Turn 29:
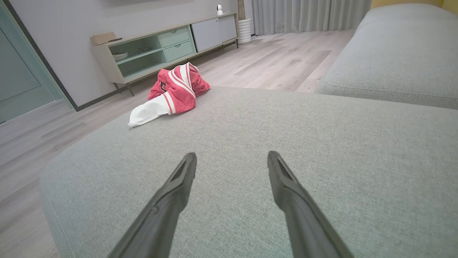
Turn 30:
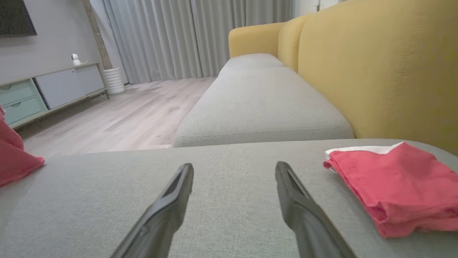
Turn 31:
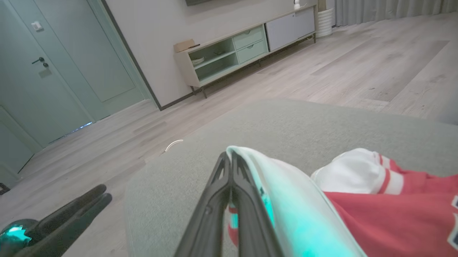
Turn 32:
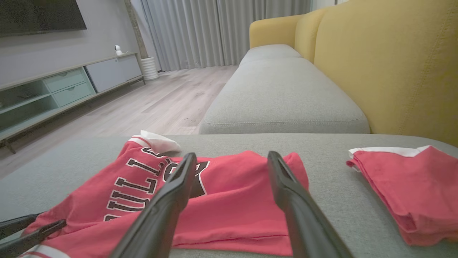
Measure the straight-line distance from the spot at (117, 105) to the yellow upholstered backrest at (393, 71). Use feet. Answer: About 8 ft, straight-line.
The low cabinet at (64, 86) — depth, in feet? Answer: 6 ft from the camera.
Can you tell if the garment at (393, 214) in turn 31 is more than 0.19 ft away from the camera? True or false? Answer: True.
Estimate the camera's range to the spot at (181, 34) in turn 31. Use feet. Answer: About 6 ft from the camera.
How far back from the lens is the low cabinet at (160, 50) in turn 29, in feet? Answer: It's about 6 ft away.
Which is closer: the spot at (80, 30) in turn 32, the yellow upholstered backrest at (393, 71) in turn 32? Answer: The nearer one is the yellow upholstered backrest at (393, 71) in turn 32.
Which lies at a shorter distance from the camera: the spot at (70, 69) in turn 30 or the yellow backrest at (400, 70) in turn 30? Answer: Closer: the yellow backrest at (400, 70) in turn 30
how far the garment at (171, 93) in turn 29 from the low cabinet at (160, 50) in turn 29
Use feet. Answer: I'd say 6 ft.
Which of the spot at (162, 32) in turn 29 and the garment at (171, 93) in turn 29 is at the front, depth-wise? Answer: It's the garment at (171, 93) in turn 29.
